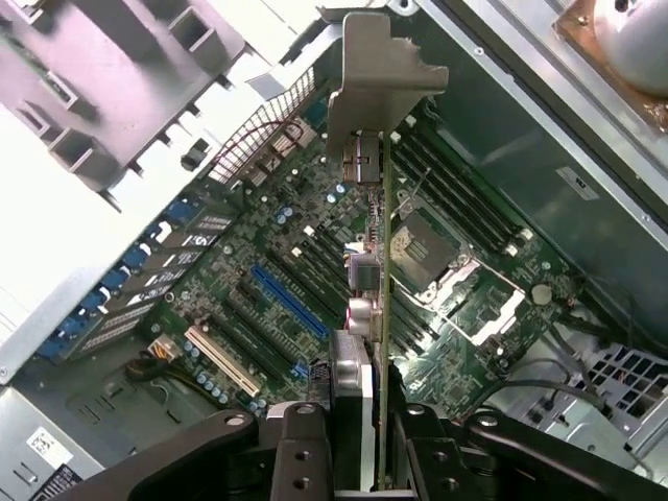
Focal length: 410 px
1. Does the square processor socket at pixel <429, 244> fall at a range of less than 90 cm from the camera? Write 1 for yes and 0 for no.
1
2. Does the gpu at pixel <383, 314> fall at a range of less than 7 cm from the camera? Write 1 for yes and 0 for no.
0
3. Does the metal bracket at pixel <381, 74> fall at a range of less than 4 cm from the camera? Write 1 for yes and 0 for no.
0
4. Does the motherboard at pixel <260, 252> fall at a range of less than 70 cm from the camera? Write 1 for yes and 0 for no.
1
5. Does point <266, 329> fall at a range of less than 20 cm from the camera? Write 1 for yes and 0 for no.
0
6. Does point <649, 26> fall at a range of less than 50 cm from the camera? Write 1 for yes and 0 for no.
1
